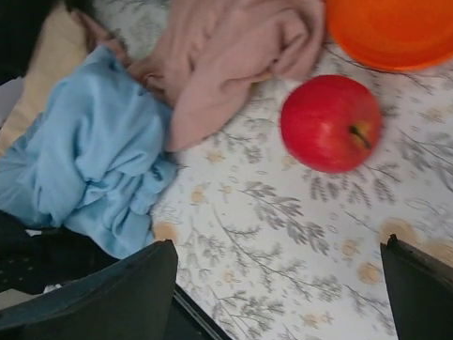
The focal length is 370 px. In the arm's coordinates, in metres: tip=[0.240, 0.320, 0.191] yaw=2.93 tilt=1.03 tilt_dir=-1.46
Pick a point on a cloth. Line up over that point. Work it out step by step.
Cloth: at (88, 170)
Spot straight below the gripper: (380, 239)
Error right in the image ≈ -0.259 m
Error up in the image ≈ 0.067 m
Image right, in the arm's axes = (cos(yaw), sin(yaw)) = (cos(2.93), sin(2.93)) = (-0.978, 0.210)
Image up, in the arm's axes = (-sin(yaw), cos(yaw)) = (-0.210, -0.978)
Move = error right · image right + error up · image up = -0.259 · (-0.978, 0.210) + 0.067 · (-0.210, -0.978) = (0.239, -0.120) m
New position = tip + move = (0.240, 0.320) + (0.239, -0.120) = (0.479, 0.200) m
Distance to move = √(0.239² + (-0.120)²) = 0.267 m
Lined up to begin with (within 0.02 m)? 0.267 ≥ 0.02, so no
